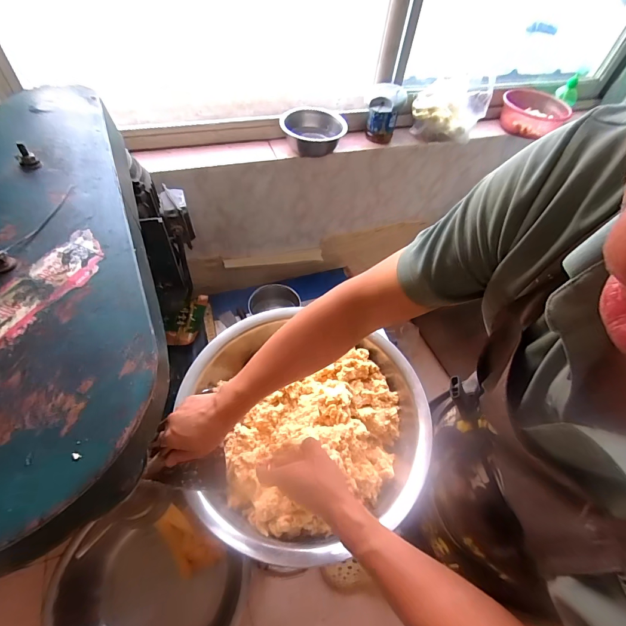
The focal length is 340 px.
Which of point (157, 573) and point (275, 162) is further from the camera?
point (157, 573)

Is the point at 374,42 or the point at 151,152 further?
the point at 374,42

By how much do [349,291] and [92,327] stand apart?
0.281 meters

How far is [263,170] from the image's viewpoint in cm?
93.2

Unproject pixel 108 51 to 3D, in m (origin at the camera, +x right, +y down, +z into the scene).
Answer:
(-0.437, -0.558, 0.731)

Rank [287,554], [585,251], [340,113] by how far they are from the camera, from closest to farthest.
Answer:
[585,251] < [287,554] < [340,113]

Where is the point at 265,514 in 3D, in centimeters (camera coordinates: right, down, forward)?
(-7.6, 32.4, 55.0)

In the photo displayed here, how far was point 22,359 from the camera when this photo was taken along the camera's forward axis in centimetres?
31.0

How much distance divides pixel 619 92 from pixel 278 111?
1.140 m

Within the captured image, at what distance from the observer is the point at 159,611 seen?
1012 mm

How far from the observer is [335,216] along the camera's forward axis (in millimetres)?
1122

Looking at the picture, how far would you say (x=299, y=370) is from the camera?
463 millimetres

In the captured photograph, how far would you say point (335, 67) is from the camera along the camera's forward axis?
1.070 metres

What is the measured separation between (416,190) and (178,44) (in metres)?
0.760

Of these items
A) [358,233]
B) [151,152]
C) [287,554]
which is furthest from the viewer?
[358,233]

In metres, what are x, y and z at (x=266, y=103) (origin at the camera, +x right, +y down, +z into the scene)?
(-0.136, -0.614, 1.003)

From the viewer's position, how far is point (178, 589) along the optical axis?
3.505 feet

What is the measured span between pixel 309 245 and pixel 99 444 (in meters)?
0.964

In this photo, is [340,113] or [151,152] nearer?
[151,152]

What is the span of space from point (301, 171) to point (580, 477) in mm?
929

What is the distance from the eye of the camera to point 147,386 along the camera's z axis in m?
0.311

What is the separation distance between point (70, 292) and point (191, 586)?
116.5 cm

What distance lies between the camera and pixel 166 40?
707 mm
